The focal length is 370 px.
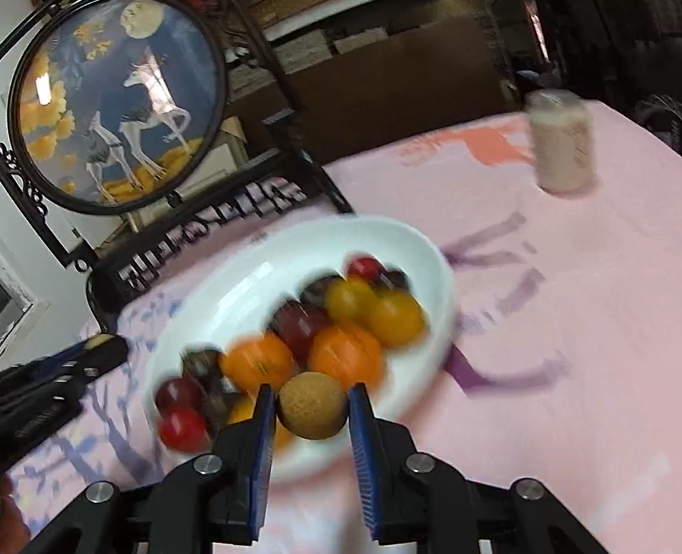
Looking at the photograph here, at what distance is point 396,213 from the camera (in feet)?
1.275

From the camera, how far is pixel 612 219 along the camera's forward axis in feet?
0.810

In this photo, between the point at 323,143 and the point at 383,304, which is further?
the point at 323,143

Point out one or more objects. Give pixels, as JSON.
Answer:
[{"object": "brown round fruit", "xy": [310, 405]}]

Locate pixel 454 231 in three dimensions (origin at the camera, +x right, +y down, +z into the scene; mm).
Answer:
(104, -43, 322)

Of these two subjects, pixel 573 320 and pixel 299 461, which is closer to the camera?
pixel 299 461

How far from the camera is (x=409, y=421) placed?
201mm

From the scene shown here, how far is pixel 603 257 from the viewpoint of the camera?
0.733ft

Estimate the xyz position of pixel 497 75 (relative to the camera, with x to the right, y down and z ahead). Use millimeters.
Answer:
(456, -583, 865)

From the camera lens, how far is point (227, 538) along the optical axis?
5.9cm

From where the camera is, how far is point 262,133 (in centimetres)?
112.9

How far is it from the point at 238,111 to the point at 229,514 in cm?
124.1

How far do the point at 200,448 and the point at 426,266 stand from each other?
19.9cm

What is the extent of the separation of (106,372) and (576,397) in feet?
0.878

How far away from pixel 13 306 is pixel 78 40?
1.194m

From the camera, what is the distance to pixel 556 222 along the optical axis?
0.904 feet

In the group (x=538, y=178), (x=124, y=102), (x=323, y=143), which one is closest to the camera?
(x=538, y=178)

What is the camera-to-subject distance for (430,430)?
0.191 m
